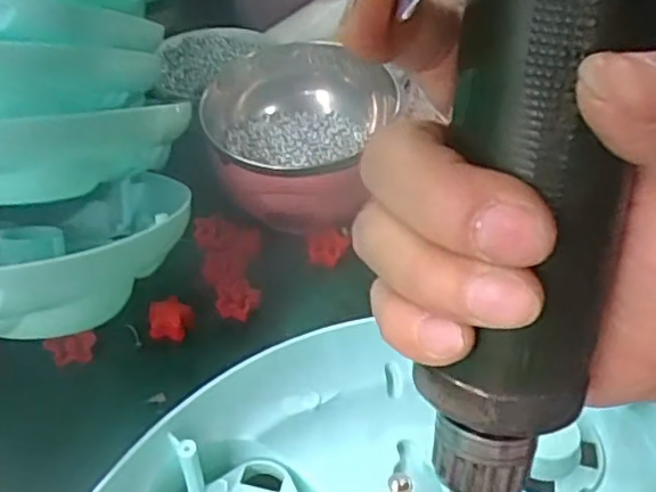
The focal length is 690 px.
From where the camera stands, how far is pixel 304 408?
29.8 cm

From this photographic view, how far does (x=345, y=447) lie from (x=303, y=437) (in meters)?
0.019

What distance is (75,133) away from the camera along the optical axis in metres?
0.302

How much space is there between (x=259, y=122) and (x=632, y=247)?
342 mm

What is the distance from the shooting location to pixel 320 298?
414 millimetres

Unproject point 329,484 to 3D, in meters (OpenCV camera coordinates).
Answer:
(0.001, 0.099, 0.286)

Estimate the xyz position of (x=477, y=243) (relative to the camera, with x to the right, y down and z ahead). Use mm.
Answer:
(30, -1, 138)

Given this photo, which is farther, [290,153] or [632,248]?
[290,153]

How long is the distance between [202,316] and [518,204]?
0.291m

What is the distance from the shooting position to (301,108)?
477mm

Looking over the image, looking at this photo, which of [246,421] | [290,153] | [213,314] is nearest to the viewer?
[246,421]

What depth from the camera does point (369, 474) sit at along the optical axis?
0.291 meters

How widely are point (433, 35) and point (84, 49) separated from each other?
24.7 centimetres

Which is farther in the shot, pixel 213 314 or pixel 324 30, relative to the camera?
pixel 324 30

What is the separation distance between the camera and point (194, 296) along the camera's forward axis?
0.404 m

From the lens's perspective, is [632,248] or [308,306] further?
[308,306]

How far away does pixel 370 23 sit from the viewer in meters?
0.132

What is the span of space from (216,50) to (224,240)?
6.83 inches

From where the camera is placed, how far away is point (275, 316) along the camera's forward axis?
0.401 meters

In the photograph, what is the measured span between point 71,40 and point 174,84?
0.551 ft

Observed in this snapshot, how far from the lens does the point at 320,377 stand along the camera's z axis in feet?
0.988

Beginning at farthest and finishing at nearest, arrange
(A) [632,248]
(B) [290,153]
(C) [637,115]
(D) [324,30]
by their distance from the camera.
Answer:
(D) [324,30]
(B) [290,153]
(A) [632,248]
(C) [637,115]

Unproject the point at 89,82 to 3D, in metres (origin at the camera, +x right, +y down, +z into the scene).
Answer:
(-0.125, -0.086, 0.361)
